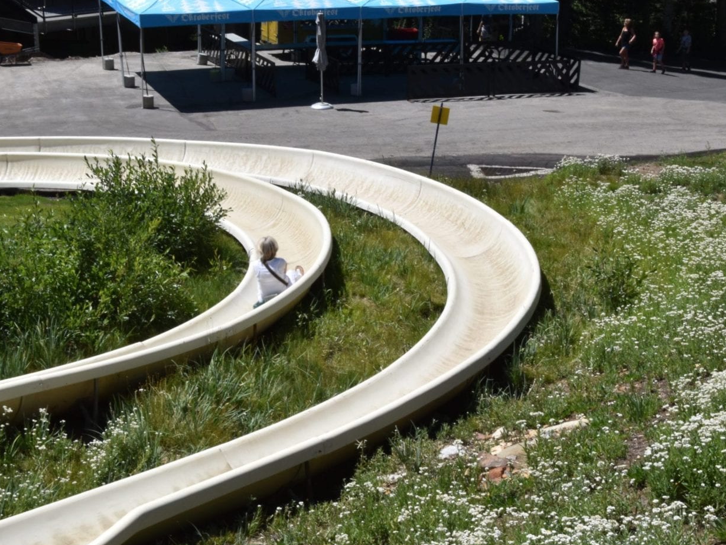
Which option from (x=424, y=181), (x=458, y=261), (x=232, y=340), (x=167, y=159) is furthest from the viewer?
(x=167, y=159)

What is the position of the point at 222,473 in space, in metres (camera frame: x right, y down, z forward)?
(-1.06, 1.52, 7.75)

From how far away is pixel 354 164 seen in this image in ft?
62.2

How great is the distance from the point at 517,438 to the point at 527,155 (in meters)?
14.0

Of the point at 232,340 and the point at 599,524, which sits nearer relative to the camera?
the point at 599,524

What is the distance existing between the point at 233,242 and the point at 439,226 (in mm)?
3214

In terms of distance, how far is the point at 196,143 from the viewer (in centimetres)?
2082

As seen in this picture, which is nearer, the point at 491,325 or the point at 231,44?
the point at 491,325

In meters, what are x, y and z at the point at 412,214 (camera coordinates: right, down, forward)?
(0.81, -0.95, 16.91)

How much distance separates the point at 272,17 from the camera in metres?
28.4

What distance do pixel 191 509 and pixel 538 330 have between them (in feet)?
17.1

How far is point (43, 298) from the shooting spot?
10.8 m

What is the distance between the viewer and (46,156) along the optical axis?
19664mm

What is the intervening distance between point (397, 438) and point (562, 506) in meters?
2.31

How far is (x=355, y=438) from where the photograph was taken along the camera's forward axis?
824 centimetres

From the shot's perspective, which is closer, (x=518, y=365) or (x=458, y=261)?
(x=518, y=365)

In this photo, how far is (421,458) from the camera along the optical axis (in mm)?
8162

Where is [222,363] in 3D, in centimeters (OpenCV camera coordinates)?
(-139, 90, 1018)

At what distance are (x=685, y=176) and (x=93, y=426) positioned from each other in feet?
37.8

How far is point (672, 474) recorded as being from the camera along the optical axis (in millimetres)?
6431

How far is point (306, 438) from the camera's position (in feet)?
27.9

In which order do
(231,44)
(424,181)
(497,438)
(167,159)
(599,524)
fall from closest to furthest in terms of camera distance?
(599,524)
(497,438)
(424,181)
(167,159)
(231,44)

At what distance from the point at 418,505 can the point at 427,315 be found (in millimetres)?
5869
